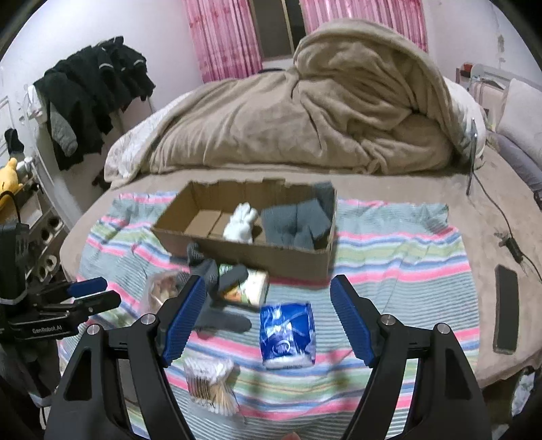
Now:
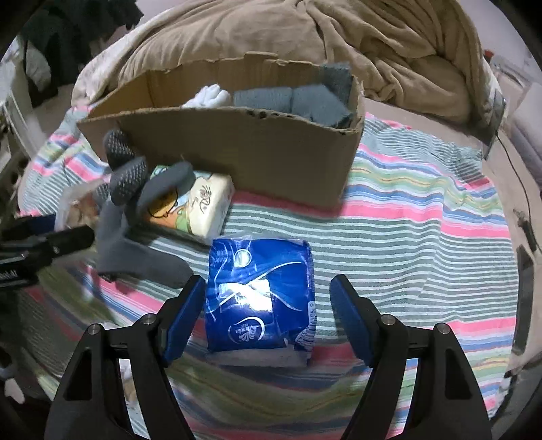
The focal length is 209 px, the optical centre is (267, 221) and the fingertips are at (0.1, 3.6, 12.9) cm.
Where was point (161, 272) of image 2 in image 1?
[233, 325]
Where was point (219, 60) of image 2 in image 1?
[246, 182]
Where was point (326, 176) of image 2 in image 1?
[316, 269]
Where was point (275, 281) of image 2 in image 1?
[293, 323]
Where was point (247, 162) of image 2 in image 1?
[275, 265]
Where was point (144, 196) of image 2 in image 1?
[222, 286]
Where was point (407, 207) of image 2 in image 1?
[371, 274]
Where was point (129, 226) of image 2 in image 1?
[213, 301]
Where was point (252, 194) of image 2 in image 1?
[278, 278]
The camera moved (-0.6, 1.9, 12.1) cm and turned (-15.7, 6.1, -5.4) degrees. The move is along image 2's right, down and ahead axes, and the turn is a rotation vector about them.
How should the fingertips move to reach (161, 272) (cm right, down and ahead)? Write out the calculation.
In image 1: (233, 325)
Lens distortion: too large to triangulate
Depth ≈ 11.7 cm
Right of the camera ≈ -6.7 cm
Down from the camera ≈ 3.2 cm
Offset = (right, down, depth) - fingertips = (-6.7, 3.2, 11.7) - (0.1, 3.6, 12.9) = (-6.8, -0.4, -1.2) cm
Would closing now pinch that exact spot? no
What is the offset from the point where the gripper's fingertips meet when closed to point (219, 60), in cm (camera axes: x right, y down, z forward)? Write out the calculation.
In image 1: (246, 182)
Lens distortion: too large to triangulate
Depth ≈ 16.9 cm
Right of the camera ≈ -5.1 cm
Down from the camera ≈ -17.2 cm
Offset = (right, down, depth) - fingertips = (-5.1, -17.2, 16.9) - (0.1, 3.6, 12.9) = (-5.2, -20.8, 4.0) cm
Would closing now pinch that exact spot? no
